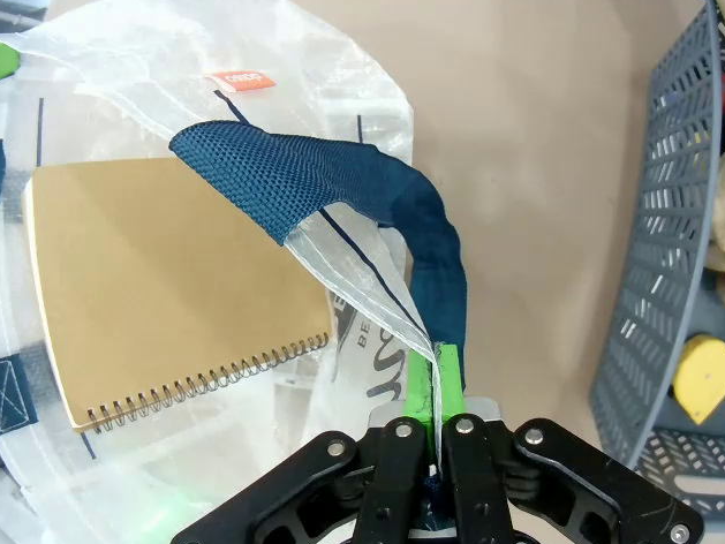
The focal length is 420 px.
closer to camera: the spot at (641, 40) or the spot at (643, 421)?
The spot at (643, 421)
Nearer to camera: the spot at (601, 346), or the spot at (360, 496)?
The spot at (360, 496)
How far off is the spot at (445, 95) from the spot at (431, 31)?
4.3 cm
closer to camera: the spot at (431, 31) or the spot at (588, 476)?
The spot at (588, 476)
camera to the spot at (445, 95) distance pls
22.7 cm
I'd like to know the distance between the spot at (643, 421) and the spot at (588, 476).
9.1 cm
